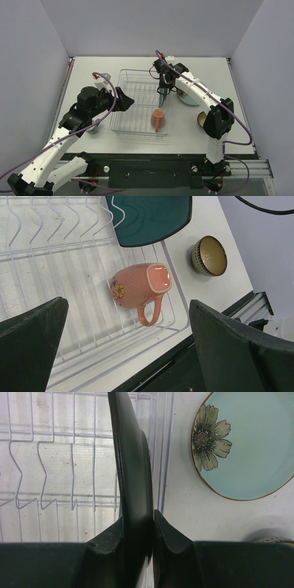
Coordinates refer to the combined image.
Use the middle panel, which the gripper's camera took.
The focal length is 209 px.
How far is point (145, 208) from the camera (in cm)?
36.4
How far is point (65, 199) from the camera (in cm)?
42.2
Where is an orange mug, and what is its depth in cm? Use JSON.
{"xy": [140, 285], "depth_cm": 33.9}
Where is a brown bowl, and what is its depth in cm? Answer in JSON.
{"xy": [209, 255], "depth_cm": 57.6}
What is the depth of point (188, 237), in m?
0.604
